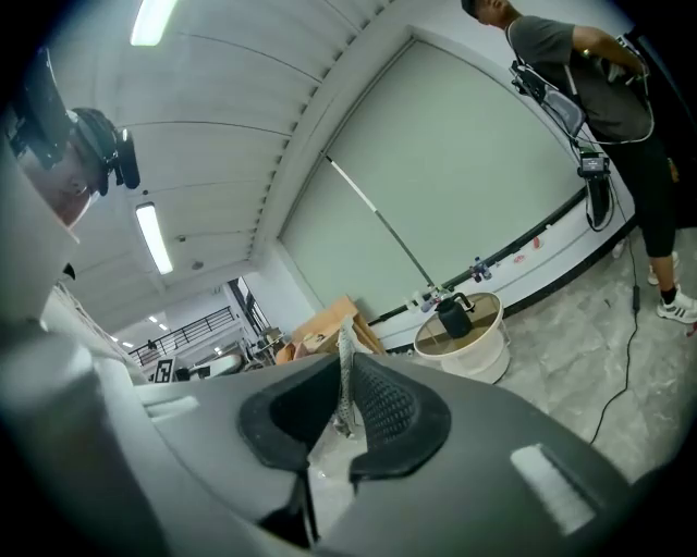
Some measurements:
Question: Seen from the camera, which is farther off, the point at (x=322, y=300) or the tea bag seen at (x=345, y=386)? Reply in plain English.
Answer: Comparing the point at (x=322, y=300) with the tea bag seen at (x=345, y=386), the object at greater depth is the point at (x=322, y=300).

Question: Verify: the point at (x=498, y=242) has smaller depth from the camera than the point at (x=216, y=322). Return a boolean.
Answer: True

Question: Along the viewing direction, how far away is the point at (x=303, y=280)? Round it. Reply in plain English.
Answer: Along the camera's viewing axis, the point at (x=303, y=280) is 2.8 m out.

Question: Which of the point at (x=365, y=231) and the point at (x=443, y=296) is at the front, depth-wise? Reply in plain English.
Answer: For the point at (x=365, y=231) versus the point at (x=443, y=296), closer to the camera is the point at (x=443, y=296).

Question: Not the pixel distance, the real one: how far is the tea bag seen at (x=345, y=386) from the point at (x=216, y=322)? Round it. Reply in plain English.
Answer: The estimated distance from the point at (x=216, y=322) to the tea bag seen at (x=345, y=386) is 8.4 m.

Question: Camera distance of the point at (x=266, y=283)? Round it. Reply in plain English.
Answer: From the viewpoint of this photo, the point at (x=266, y=283) is 3.4 m away.

